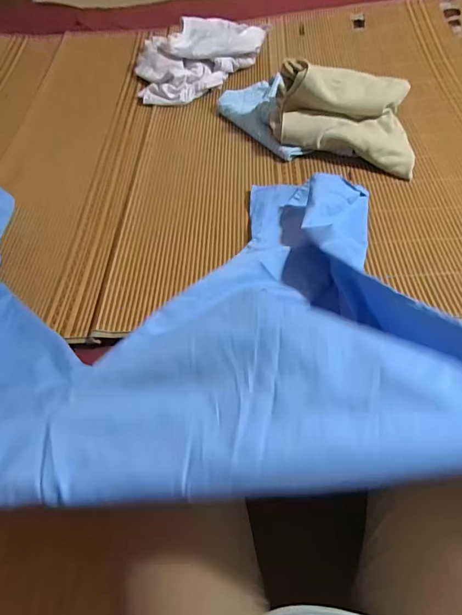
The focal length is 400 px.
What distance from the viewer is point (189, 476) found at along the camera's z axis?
32.3 cm

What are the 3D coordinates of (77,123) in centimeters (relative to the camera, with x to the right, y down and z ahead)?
(-32.2, -38.6, 83.2)

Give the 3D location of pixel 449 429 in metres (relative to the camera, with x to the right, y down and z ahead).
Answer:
(0.176, 0.098, 0.320)

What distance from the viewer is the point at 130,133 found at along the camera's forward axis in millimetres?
798

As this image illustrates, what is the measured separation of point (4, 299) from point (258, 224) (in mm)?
384

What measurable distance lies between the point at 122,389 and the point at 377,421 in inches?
9.22

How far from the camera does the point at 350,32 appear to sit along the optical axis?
3.172 ft

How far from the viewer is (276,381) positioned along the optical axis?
0.354m

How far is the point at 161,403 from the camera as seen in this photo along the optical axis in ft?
1.204

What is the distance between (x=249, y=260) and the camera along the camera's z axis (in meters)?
0.541

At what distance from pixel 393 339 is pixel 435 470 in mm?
112

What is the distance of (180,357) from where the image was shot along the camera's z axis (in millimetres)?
388

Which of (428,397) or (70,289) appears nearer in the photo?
(428,397)

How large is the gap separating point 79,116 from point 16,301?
0.493 meters

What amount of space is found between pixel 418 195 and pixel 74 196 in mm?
578

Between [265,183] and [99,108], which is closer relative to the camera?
[265,183]

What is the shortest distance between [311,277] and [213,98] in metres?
0.540

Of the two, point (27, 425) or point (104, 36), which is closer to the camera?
point (27, 425)

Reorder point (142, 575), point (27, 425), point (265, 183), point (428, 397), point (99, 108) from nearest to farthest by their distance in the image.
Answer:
point (428, 397), point (27, 425), point (142, 575), point (265, 183), point (99, 108)

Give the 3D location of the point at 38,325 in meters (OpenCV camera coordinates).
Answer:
(-0.256, 0.024, 0.530)

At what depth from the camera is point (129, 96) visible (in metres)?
0.881

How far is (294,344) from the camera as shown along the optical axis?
0.364m

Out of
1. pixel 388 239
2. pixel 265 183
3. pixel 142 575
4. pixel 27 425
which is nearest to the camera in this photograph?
pixel 27 425
